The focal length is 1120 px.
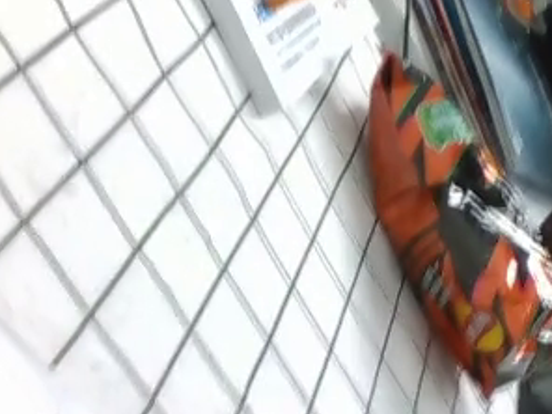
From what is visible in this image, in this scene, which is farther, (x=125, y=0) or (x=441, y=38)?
(x=441, y=38)

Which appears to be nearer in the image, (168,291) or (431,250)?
(168,291)

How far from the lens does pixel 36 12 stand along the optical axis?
0.449m

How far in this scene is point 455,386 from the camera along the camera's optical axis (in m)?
0.701

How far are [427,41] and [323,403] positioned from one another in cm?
43.1

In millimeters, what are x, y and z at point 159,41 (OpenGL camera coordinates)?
(-53, 75, -522)

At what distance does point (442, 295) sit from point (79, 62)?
28.4cm

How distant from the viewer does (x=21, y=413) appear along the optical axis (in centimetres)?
35.4

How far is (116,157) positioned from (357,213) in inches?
8.94

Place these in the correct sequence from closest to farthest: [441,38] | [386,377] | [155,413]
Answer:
[155,413] < [386,377] < [441,38]

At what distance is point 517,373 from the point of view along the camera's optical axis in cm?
67.0

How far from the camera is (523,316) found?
64.7 centimetres

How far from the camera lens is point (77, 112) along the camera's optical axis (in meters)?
0.448

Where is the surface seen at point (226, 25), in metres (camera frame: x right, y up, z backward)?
(-0.024, 0.088, -0.554)

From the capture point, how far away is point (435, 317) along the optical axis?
675mm

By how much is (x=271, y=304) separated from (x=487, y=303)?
173 millimetres

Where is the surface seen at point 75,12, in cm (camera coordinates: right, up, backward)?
(-8.1, 8.0, -47.2)

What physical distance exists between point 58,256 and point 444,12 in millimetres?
587

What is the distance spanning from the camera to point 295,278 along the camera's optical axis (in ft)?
1.820

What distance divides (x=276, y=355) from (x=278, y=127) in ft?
0.465

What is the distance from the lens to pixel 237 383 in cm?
47.2

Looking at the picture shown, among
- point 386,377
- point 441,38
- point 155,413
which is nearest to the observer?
point 155,413

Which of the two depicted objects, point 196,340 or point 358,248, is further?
point 358,248
